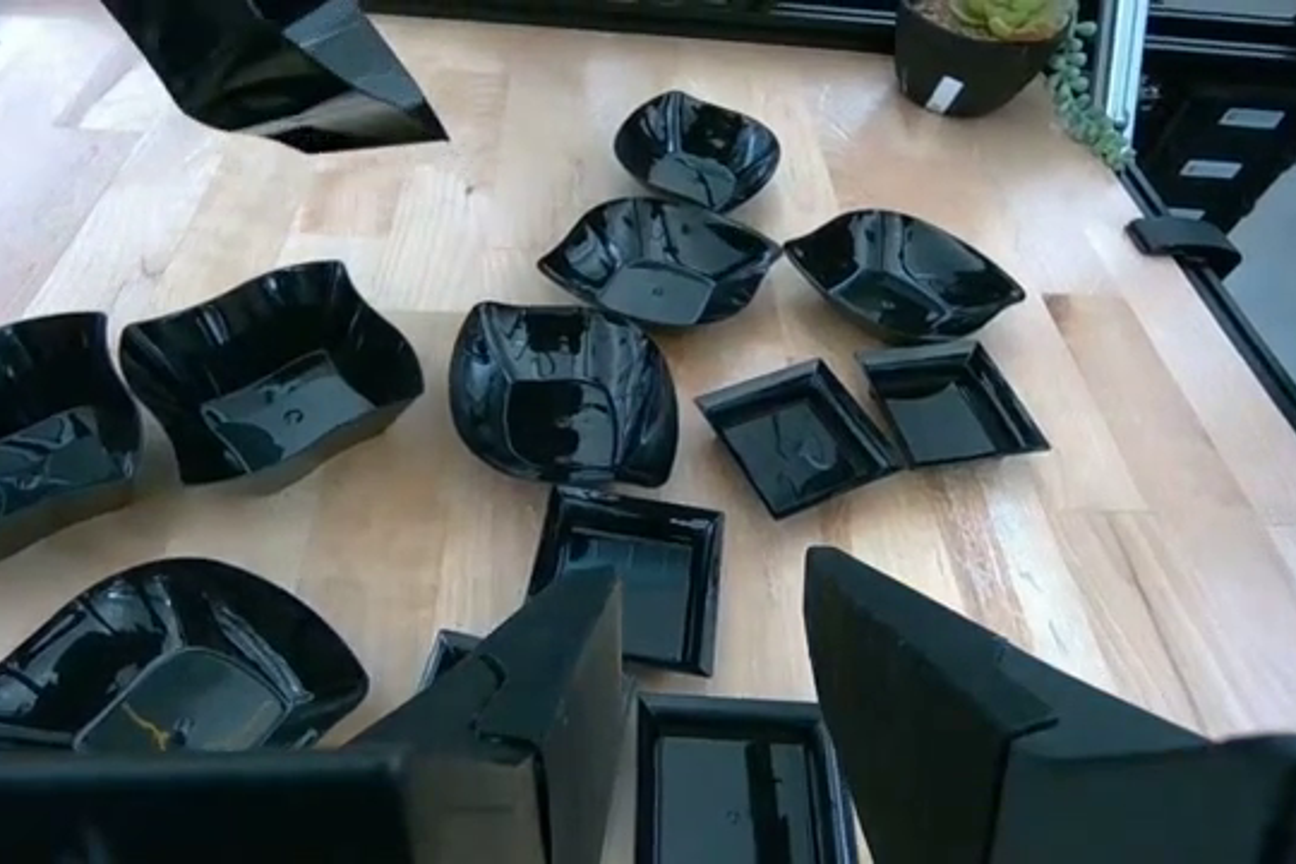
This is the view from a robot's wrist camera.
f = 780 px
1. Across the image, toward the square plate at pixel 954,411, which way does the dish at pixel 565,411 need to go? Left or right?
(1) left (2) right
(2) right
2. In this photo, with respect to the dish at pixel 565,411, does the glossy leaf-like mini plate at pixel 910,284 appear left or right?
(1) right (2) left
(1) right
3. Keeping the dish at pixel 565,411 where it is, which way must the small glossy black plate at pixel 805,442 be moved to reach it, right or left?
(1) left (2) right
(1) left
